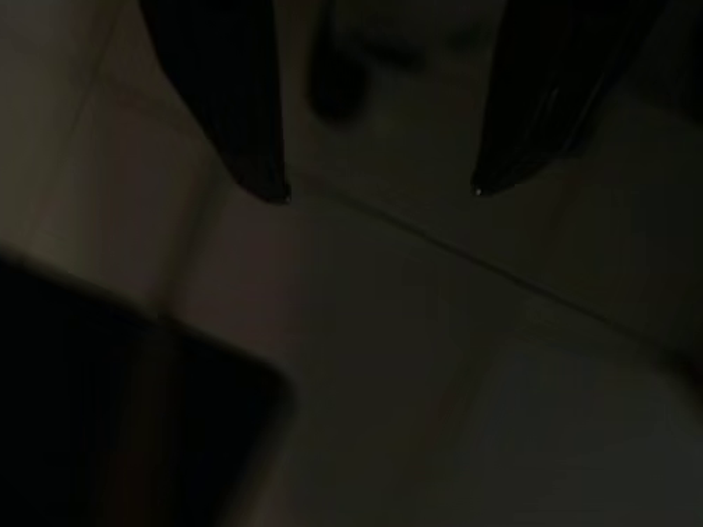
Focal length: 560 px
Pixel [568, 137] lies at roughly 8 centimeters from the camera.
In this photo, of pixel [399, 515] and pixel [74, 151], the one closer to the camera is pixel [74, 151].
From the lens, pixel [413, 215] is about 68 centimeters away.
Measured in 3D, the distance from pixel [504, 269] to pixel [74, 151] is 55 centimeters.
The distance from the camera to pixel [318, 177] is 66 centimeters.
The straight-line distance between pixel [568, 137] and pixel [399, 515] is 81 centimeters.
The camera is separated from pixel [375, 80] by 63 centimeters.
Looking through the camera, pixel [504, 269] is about 71 centimeters away.
